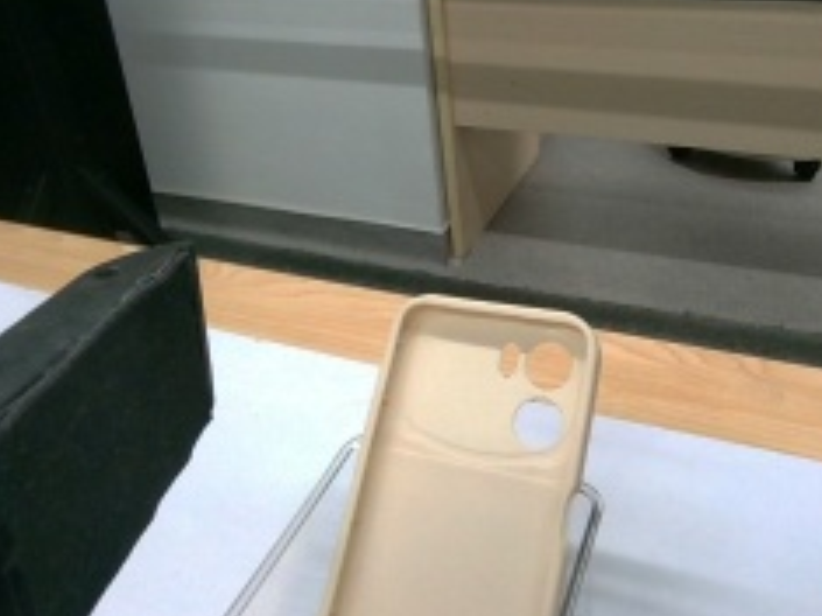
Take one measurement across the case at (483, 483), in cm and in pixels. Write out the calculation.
Actual size ≈ 8.8 cm
Edges: (362, 459), (598, 507)
Size in pixels = √((598 − 362)² + (507 − 459)²) = 241 px
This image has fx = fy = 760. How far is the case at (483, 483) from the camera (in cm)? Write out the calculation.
Depth = focal length × actual size / size in pixels = 760 × 8.8 / 241 = 27.8 cm
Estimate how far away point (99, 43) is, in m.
1.47
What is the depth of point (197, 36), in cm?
168.4
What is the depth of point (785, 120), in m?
1.33
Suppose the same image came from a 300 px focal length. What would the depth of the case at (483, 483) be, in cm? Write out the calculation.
Depth = focal length × actual size / size in pixels = 300 × 8.8 / 241 = 11.0 cm
